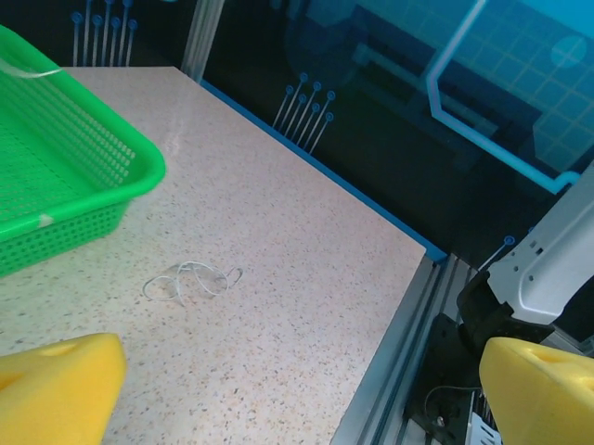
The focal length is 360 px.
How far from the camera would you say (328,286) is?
495mm

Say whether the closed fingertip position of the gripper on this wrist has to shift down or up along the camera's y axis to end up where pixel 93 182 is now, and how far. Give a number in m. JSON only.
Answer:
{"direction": "up", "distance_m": 0.082}

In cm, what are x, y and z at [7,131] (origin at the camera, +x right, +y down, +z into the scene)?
(-36.5, -11.5, 45.2)

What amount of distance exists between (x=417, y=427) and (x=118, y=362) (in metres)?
0.389

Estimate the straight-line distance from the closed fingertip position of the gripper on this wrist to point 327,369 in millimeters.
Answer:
327

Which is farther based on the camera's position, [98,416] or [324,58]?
[324,58]

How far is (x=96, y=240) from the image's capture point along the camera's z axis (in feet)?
1.288

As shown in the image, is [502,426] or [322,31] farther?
[322,31]

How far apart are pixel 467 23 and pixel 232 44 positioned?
49.2 centimetres

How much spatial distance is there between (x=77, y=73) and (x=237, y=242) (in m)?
0.455

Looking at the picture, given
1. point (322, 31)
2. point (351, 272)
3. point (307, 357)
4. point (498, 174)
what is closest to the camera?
point (307, 357)

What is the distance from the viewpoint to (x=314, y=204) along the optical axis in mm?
643

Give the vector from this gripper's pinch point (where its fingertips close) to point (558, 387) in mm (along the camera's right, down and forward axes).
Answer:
(48, -3, -26)

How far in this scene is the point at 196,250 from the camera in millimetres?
444

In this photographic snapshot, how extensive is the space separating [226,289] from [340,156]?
17.95 inches

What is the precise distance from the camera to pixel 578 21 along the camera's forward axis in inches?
20.61

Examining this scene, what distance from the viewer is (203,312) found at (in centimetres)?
38.1

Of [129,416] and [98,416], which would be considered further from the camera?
[129,416]

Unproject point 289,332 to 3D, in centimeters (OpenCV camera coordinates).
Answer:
(-0.9, 12.5, 40.9)

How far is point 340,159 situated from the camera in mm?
781

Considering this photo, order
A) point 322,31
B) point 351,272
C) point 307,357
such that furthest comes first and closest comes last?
point 322,31 → point 351,272 → point 307,357

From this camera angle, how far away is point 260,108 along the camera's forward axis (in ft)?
2.755

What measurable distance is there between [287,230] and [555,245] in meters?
0.337

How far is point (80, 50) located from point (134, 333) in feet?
1.867

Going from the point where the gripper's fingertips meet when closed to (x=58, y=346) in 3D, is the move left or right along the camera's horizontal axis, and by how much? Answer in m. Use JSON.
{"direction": "left", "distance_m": 0.056}

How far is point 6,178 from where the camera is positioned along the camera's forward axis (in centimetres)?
39.9

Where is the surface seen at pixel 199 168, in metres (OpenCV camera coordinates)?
(-0.157, -0.086, 0.578)
